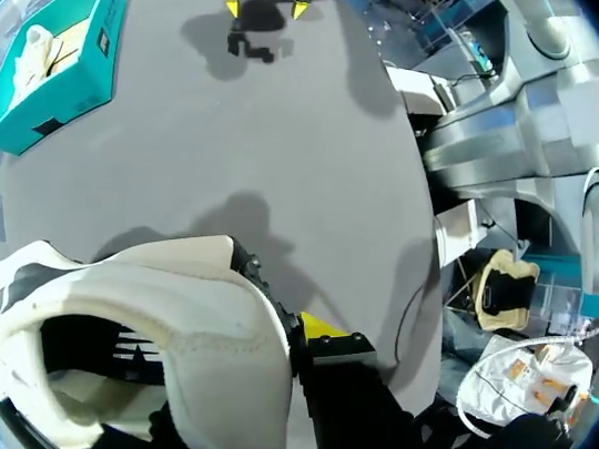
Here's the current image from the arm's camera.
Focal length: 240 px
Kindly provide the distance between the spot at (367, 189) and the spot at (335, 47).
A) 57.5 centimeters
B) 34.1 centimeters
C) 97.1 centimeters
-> B) 34.1 centimeters
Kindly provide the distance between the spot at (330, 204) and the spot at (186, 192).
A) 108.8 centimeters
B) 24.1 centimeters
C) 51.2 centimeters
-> B) 24.1 centimeters
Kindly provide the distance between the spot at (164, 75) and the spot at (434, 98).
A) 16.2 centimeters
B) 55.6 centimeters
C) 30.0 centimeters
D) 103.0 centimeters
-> D) 103.0 centimeters
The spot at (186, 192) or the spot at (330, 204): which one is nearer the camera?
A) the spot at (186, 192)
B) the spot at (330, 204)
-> A) the spot at (186, 192)
